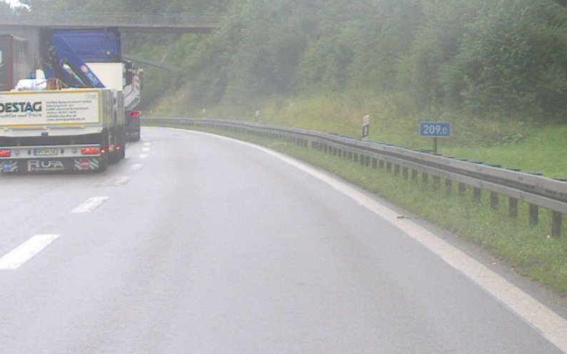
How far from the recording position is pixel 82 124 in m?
53.8

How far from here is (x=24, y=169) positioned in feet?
177

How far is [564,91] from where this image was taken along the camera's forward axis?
74.9 m

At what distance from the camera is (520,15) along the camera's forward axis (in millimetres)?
75622

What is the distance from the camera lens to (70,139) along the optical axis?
5478 cm

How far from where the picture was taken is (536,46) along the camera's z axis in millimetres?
74792

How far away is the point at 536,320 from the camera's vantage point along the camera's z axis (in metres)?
17.3
